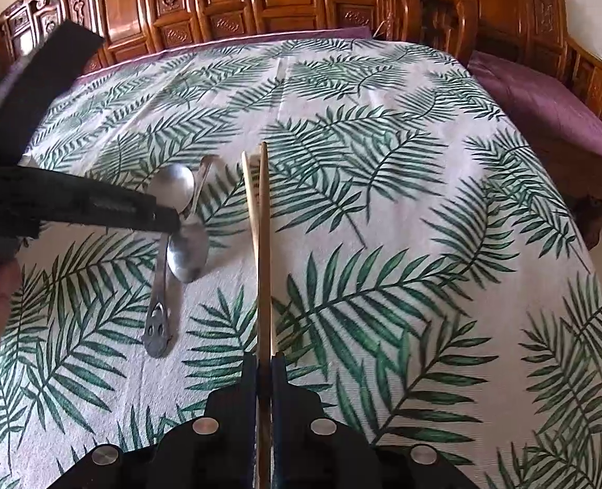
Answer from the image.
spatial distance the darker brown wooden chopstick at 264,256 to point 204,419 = 9 cm
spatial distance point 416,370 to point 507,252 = 12 cm
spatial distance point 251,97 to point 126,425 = 37 cm
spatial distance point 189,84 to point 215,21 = 89 cm
